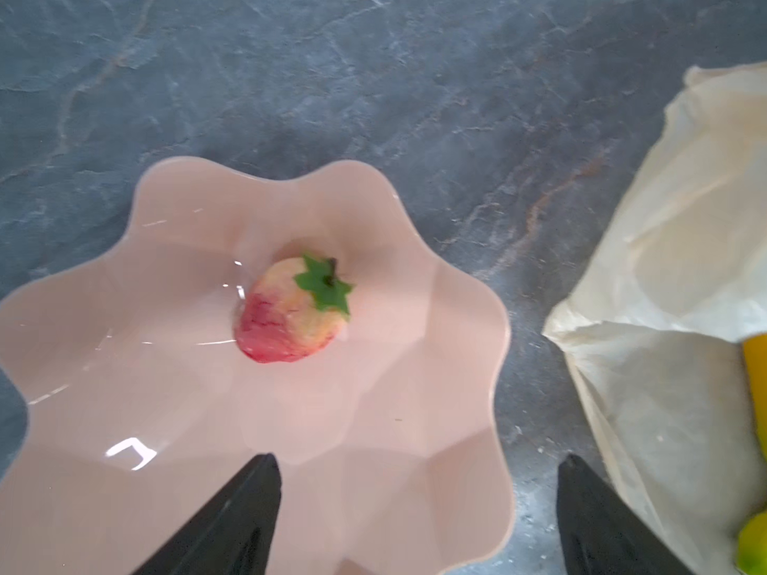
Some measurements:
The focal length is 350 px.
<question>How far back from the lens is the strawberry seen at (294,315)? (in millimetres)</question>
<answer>The depth is 179 mm.</answer>
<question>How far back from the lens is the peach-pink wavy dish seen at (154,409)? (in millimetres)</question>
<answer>The depth is 202 mm.</answer>
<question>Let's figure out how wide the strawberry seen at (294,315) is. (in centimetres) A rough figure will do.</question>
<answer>Somewhere near 5 cm.</answer>
